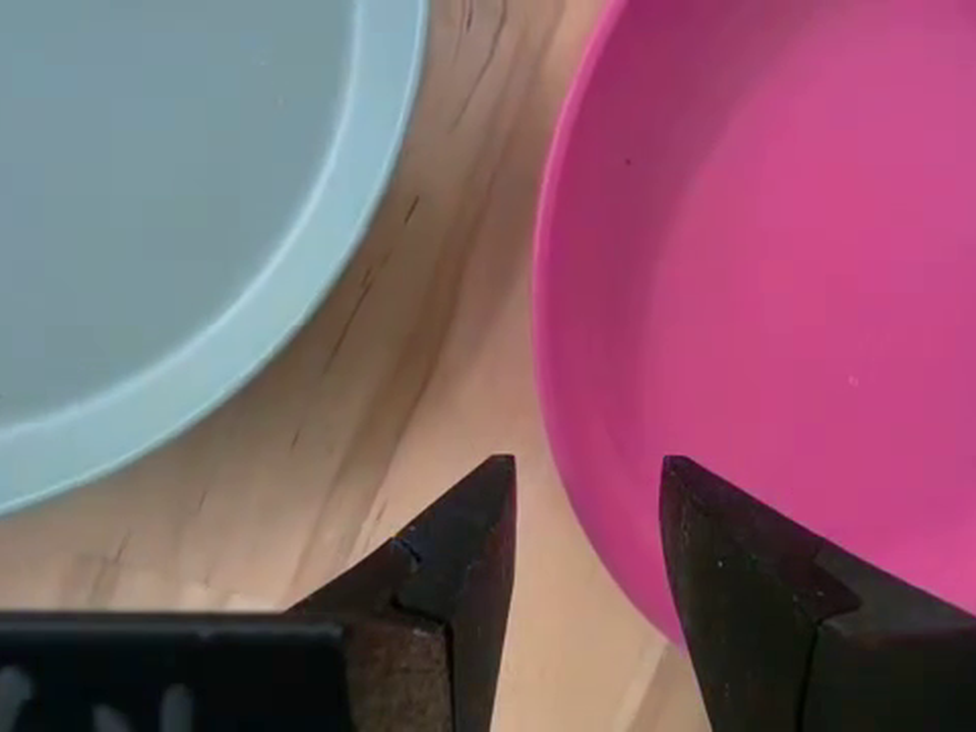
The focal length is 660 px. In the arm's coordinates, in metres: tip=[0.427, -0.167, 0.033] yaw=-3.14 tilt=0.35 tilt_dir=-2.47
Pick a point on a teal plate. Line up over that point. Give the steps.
Teal plate: at (141, 145)
Where the gripper would land: (559, 455)
Offset right in the picture: about -0.074 m
Offset up in the picture: about 0.058 m
Picture right, in the arm's axes = (cos(yaw), sin(yaw)) = (cos(-3.14), sin(-3.14)) = (-1.000, -0.002)
Picture up, in the arm's axes = (-sin(yaw), cos(yaw)) = (0.002, -1.000)
Move = offset right * picture right + offset up * picture up = -0.074 * (-1.000, -0.002) + 0.058 * (0.002, -1.000) = (0.074, -0.058) m
Target = tip + move = (0.427, -0.167) + (0.074, -0.058) = (0.501, -0.225) m
Distance to move = sqrt(0.074^2 + (-0.058)^2) = 0.094 m
Already lined up (within 0.02 m)? 0.094 >= 0.02, so no
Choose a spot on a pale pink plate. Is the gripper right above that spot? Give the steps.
Pale pink plate: at (861, 285)
Where the gripper would land: (559, 455)
Offset right in the picture: about 0.083 m
Offset up in the picture: about 0.033 m
Picture right, in the arm's axes = (cos(yaw), sin(yaw)) = (cos(-3.14), sin(-3.14)) = (-1.000, -0.002)
Picture up, in the arm's axes = (-sin(yaw), cos(yaw)) = (0.002, -1.000)
Move = offset right * picture right + offset up * picture up = 0.083 * (-1.000, -0.002) + 0.033 * (0.002, -1.000) = (-0.083, -0.033) m
Target = tip + move = (0.427, -0.167) + (-0.083, -0.033) = (0.344, -0.200) m
Distance to move = sqrt((-0.083)^2 + (-0.033)^2) = 0.089 m
Lined up (within 0.02 m)? 0.089 >= 0.02, so no
